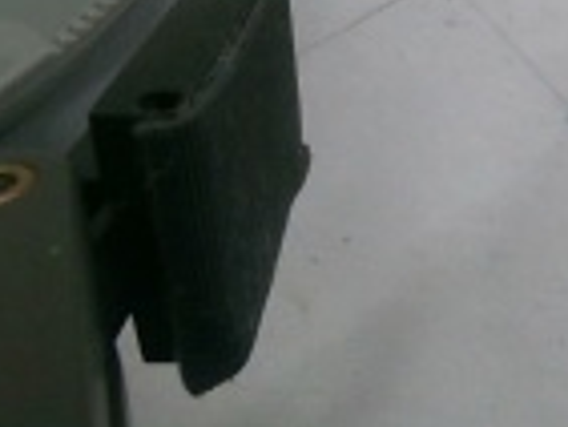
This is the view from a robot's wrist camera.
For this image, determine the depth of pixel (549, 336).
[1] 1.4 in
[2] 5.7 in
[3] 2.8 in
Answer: [2]
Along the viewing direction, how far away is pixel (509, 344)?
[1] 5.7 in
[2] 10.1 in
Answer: [1]
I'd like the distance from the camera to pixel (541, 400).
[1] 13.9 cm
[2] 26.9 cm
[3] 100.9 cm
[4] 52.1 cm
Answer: [1]
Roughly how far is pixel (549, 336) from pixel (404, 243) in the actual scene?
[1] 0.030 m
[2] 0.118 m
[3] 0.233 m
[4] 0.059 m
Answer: [1]
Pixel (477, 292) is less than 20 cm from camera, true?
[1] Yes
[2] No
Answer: [1]
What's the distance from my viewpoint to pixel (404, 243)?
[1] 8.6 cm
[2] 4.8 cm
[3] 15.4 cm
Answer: [3]
